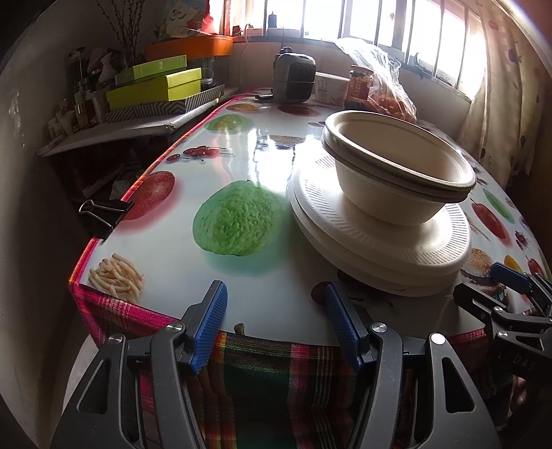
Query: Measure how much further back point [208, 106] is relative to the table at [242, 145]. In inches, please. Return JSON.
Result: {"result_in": 9.0}
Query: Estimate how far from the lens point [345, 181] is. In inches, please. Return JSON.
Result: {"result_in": 5.7}
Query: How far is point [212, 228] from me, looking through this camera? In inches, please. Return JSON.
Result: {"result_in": 6.4}
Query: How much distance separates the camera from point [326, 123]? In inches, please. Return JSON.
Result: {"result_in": 5.5}
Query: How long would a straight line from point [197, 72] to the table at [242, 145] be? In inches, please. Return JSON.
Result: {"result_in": 15.5}
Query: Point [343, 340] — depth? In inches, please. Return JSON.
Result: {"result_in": 3.2}
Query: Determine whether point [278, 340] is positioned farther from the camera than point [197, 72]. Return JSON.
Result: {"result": false}
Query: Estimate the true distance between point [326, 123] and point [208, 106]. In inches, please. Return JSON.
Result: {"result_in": 19.6}
